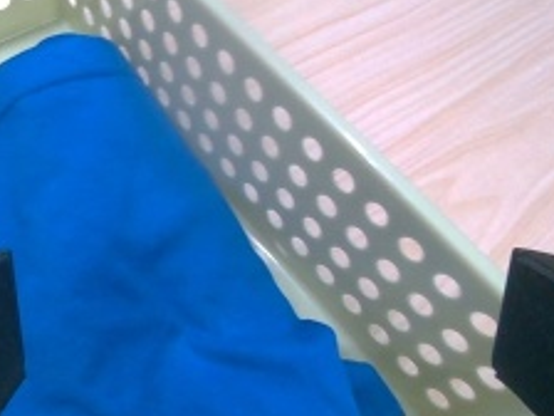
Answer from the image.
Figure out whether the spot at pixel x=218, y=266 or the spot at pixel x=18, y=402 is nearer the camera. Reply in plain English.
Of the spot at pixel x=18, y=402 and the spot at pixel x=218, y=266, nearest the camera position is the spot at pixel x=18, y=402.

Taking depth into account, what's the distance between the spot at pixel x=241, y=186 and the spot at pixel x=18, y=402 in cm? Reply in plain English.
A string stretched from the spot at pixel x=241, y=186 to the spot at pixel x=18, y=402 would measure 11.8 centimeters.

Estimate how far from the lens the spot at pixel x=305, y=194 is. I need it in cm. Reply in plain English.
Relative to the camera, the spot at pixel x=305, y=194 sits at a depth of 19.7 centimeters.

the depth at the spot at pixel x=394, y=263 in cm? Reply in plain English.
From where the picture was taken, the spot at pixel x=394, y=263 is about 18.1 centimeters away.

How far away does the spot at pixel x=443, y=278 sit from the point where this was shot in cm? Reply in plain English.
The depth at the spot at pixel x=443, y=278 is 16.8 centimeters.

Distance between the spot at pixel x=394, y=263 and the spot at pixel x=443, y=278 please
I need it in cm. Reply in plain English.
The spot at pixel x=443, y=278 lies at a distance from the spot at pixel x=394, y=263 of about 1.8 centimeters.

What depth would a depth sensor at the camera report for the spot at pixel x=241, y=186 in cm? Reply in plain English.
Relative to the camera, the spot at pixel x=241, y=186 sits at a depth of 22.6 centimeters.

